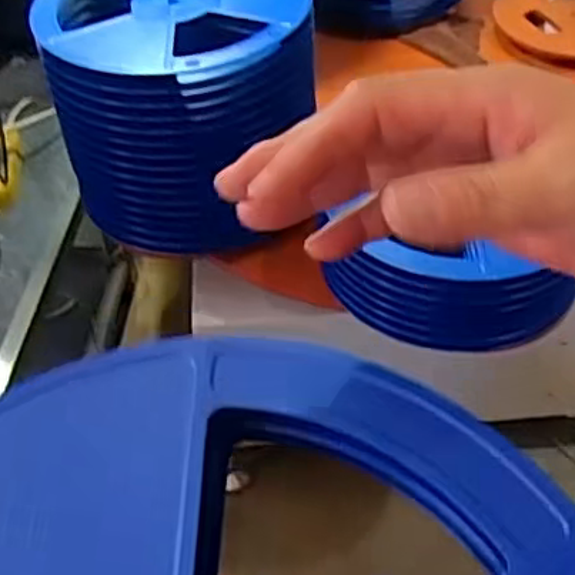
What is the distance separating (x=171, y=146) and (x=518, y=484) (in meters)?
0.712

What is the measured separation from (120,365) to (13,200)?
987 millimetres

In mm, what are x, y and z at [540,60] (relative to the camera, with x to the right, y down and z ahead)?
(427, -384, 1337)

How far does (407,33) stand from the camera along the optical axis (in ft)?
4.757

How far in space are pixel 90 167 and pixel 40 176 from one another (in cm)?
37.2

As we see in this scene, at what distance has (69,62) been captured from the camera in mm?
863

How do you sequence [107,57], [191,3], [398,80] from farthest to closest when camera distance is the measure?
1. [191,3]
2. [107,57]
3. [398,80]

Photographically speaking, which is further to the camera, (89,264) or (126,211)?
(89,264)

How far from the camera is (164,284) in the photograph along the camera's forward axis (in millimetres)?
1564

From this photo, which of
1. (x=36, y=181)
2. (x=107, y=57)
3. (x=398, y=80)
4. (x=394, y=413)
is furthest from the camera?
(x=36, y=181)

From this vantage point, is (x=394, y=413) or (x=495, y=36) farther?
(x=495, y=36)

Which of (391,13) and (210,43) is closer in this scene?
(210,43)

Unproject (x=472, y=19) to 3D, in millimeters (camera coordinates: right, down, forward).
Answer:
(337, -488, 1442)

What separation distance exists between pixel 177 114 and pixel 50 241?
43.4 cm

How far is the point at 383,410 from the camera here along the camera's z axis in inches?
12.01

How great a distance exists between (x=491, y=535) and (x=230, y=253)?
2.577 ft

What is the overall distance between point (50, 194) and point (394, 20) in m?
0.673

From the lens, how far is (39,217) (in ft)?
4.125

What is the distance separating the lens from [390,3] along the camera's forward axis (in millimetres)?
1408

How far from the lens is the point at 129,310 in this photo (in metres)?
1.635

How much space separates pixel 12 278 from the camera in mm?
1152

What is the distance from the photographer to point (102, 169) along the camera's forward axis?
961 millimetres

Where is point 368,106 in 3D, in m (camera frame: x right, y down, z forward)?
(0.024, -0.053, 0.234)
